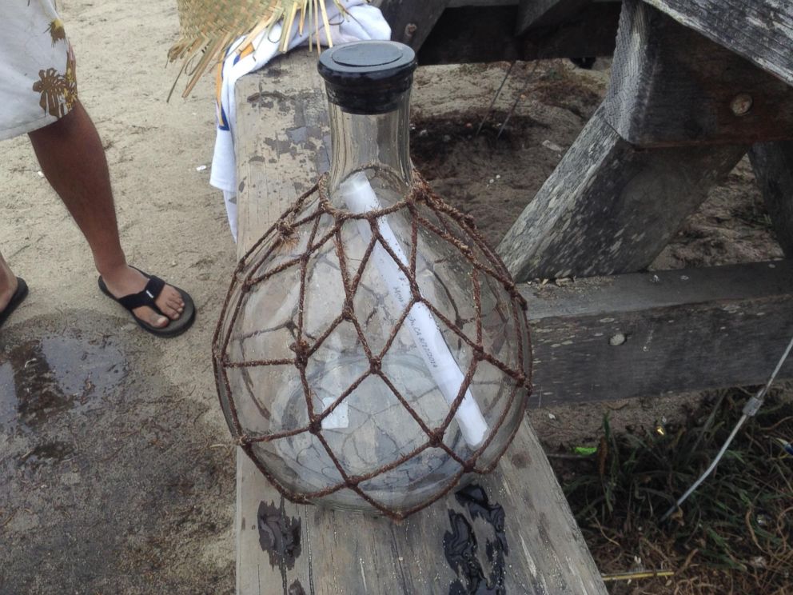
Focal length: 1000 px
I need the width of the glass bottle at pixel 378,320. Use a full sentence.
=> The glass bottle at pixel 378,320 has a width of 23.9 cm.
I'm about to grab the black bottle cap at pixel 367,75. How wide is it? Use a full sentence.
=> The width of the black bottle cap at pixel 367,75 is 6.5 cm.
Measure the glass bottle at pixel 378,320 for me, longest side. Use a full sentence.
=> The estimate for the length of the glass bottle at pixel 378,320 is 39.0 cm.
